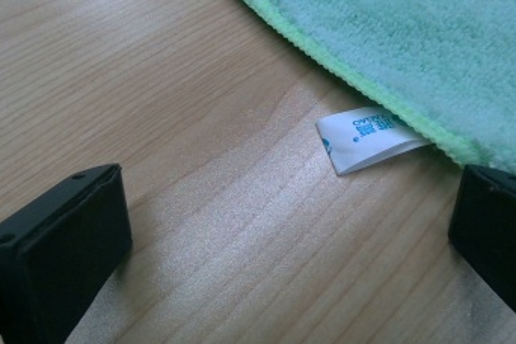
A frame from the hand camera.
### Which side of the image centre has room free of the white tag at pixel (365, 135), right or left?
left

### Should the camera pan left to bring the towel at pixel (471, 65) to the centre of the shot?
no

